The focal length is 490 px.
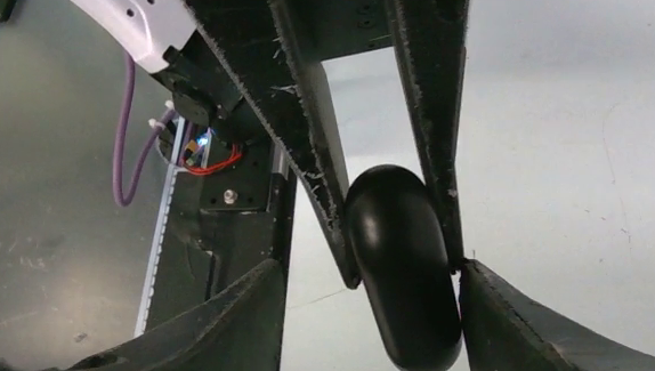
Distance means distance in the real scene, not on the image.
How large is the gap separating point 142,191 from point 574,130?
1.486 feet

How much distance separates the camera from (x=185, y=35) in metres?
0.407

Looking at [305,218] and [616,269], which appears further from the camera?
[305,218]

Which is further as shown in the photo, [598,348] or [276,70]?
[276,70]

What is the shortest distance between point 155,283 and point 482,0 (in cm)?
46.3

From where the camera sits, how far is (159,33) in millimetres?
398

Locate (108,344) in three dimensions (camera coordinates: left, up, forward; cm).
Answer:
(21.0, -15.4, 48.4)

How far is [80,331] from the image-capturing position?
1.632 ft

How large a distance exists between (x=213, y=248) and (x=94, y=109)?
0.832 feet

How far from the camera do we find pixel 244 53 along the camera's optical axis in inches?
4.52

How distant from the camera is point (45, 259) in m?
0.543

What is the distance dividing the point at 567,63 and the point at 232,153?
361mm

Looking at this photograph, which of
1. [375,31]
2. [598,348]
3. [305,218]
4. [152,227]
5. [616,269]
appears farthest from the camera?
[152,227]

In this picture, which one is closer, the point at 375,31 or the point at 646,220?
the point at 375,31

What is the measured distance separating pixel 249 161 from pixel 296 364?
211 mm

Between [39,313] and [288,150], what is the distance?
1.637 feet

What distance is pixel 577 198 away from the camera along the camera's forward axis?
0.433 metres

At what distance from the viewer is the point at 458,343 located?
0.135m

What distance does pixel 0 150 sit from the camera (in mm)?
624

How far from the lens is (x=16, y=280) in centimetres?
54.1

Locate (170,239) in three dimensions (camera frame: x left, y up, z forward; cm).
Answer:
(15.8, -5.5, 51.3)

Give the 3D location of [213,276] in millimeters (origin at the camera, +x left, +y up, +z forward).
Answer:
(109, -89, 485)

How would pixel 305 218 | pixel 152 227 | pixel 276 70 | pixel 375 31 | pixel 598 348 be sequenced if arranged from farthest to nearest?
pixel 152 227, pixel 305 218, pixel 375 31, pixel 276 70, pixel 598 348
